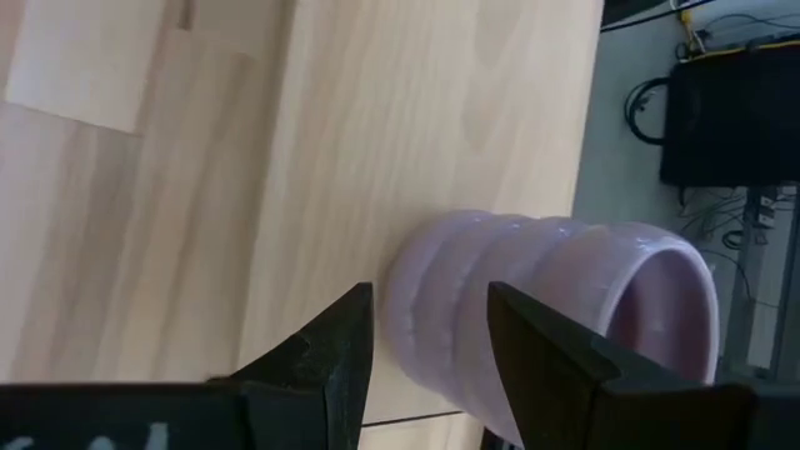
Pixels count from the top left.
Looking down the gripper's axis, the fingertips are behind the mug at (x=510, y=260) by 4.4 cm.
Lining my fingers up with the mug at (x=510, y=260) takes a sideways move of 3.2 cm to the right.
